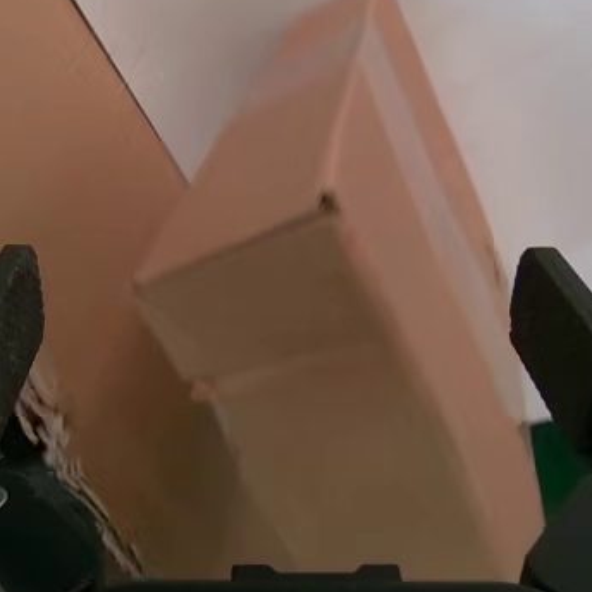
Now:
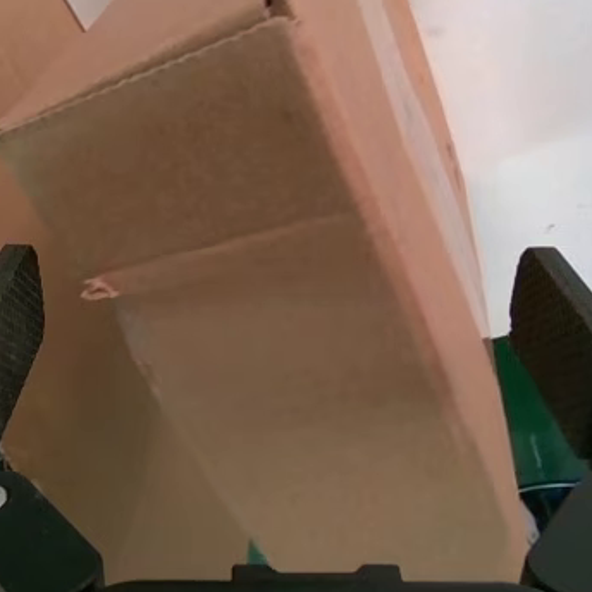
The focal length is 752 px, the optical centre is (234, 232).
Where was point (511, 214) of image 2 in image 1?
hidden
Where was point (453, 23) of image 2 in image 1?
[490, 136]
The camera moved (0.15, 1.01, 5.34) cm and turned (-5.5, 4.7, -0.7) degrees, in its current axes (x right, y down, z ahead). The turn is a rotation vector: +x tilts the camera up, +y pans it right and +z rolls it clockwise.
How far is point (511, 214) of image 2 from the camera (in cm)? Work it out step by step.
Same point in image 1: hidden, so can't triangulate
Depth by eye ≈ 44.2 cm
